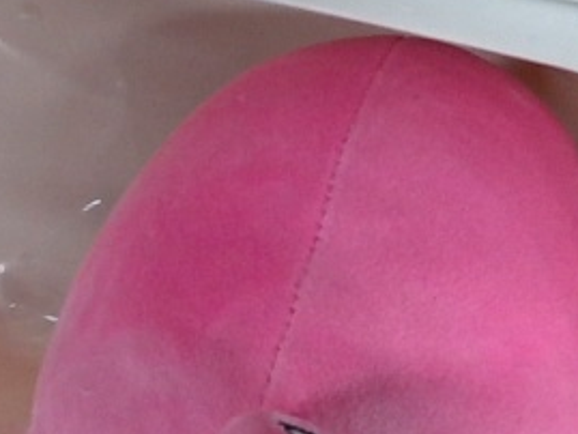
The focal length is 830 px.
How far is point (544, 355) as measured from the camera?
0.18m

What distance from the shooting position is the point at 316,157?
194mm

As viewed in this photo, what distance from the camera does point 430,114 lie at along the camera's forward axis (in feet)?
0.66

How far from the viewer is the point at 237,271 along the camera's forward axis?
0.601 ft

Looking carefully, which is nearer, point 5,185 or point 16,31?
point 16,31

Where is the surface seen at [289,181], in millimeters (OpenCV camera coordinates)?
(0, -8, 192)

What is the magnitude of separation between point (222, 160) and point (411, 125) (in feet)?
0.15

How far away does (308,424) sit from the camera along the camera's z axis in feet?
0.53

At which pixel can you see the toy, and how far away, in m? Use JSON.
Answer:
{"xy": [357, 310], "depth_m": 0.176}

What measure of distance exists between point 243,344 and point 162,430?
0.02 m

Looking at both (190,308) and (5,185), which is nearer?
(190,308)

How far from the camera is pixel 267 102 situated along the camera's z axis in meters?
0.21

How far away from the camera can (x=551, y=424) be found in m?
0.18

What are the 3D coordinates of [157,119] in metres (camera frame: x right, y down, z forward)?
(-0.054, -0.040, 0.349)

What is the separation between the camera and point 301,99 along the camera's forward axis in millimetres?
207

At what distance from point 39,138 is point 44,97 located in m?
0.02

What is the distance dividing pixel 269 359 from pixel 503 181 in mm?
70
